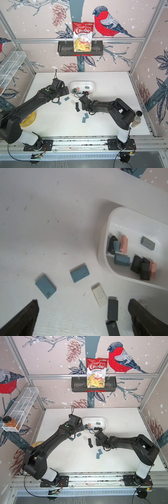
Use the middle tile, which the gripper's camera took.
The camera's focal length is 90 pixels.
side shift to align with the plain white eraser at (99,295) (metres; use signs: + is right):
+0.042
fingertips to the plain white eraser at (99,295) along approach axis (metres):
0.099
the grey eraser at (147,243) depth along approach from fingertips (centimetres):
21.3
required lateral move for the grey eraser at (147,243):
right
